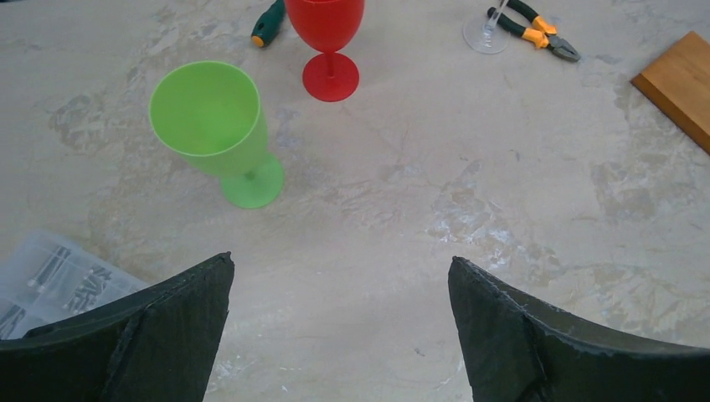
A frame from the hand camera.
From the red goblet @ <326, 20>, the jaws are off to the right as seen in the photo.
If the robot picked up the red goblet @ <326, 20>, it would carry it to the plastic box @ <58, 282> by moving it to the left in the frame.
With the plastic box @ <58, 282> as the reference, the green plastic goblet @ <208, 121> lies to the right in the picture.
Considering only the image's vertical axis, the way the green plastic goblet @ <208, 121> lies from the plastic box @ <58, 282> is up.
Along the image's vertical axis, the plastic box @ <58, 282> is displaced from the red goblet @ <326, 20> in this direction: down.
